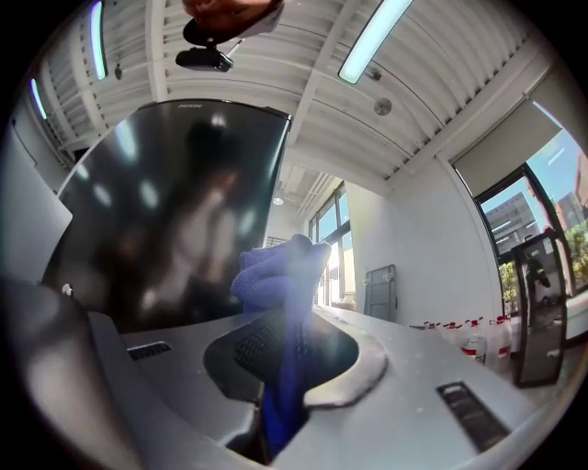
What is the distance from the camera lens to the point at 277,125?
21.0 cm

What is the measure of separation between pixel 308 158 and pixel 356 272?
2330 millimetres

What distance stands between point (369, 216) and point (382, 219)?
1.188ft

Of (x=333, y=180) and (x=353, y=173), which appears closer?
(x=353, y=173)

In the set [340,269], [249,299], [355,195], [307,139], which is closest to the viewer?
[249,299]

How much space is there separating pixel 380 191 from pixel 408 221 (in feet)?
2.47

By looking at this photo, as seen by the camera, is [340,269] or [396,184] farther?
[340,269]

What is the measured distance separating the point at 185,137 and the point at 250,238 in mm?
183

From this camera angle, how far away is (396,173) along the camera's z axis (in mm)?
2089

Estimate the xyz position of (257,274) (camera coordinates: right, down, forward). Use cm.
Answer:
(-3.1, 2.9, 10.2)

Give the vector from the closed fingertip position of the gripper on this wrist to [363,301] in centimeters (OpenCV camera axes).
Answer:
(122.9, 115.1, 223.3)

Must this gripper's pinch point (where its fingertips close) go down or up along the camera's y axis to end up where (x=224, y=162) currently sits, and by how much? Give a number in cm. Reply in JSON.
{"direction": "up", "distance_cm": 14.7}

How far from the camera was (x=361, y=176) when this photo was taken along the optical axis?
2.06 metres

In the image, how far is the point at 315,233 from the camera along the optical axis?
6.01 meters

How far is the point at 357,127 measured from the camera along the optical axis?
1.51 m

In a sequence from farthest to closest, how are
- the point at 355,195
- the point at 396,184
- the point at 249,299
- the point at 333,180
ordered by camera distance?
1. the point at 333,180
2. the point at 355,195
3. the point at 396,184
4. the point at 249,299

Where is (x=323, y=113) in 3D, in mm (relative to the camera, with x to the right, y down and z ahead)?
(322, -1584, 1396)

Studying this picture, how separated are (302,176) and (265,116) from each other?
5219 mm

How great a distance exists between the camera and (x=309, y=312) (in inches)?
3.49

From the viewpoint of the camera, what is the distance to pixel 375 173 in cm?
218.4

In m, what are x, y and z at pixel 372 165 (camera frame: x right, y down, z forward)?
(1.271, -1.240, 2.057)

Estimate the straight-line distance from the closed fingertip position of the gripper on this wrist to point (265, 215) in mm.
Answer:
94

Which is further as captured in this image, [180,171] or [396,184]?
[396,184]

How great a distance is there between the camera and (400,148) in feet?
5.40

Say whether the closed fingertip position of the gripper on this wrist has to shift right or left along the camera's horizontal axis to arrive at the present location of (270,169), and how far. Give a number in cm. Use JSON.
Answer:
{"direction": "left", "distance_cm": 3.0}

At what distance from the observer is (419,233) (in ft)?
5.32

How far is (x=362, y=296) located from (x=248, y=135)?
2.87 meters
